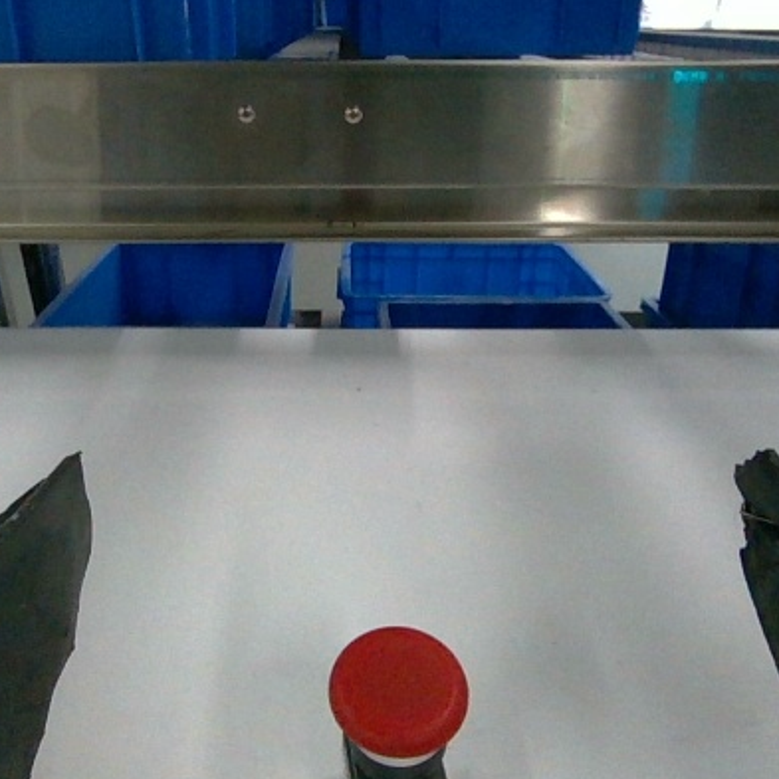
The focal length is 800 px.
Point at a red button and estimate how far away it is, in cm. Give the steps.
Pixel: (401, 706)
Opposite edges: (330, 705), (468, 705)
Span in the image = 468 - 330 = 138 px
True span: about 3.6 cm
Depth = focal length * true span / span in the image = 800 * 3.6 / 138 = 20.9 cm
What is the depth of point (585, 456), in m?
0.42
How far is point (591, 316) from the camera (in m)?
1.18
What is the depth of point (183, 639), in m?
0.32
